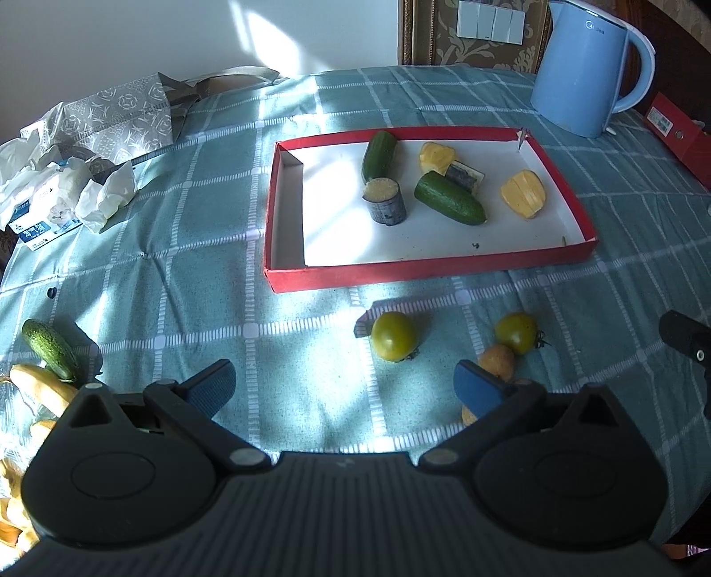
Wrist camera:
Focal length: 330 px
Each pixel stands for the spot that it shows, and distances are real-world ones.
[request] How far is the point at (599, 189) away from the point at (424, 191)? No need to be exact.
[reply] 28 centimeters
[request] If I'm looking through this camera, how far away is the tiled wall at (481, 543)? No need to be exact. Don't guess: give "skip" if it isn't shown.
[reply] skip
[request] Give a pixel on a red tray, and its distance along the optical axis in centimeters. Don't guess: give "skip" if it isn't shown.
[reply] (426, 271), 26 centimeters
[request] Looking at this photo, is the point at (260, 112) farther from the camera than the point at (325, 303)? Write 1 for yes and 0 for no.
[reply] 1
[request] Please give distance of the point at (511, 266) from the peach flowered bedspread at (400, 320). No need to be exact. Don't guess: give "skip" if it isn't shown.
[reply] skip
